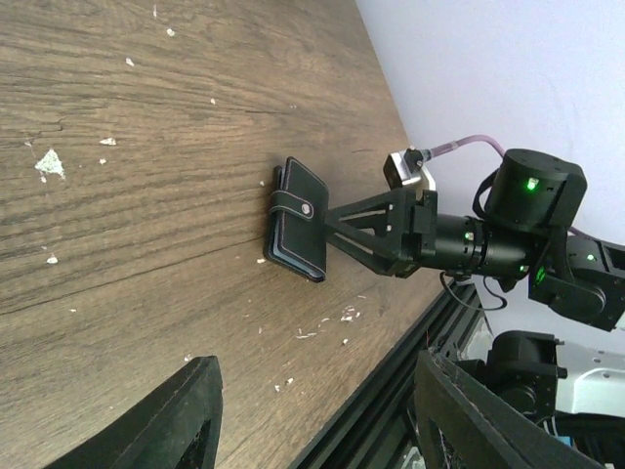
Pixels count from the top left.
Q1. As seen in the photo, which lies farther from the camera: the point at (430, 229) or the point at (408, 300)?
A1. point at (408, 300)

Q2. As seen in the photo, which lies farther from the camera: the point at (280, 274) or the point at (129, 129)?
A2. point at (280, 274)

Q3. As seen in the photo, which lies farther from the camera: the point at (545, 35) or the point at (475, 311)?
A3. point at (475, 311)

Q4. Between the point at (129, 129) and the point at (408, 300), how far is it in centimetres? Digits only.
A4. 40.4

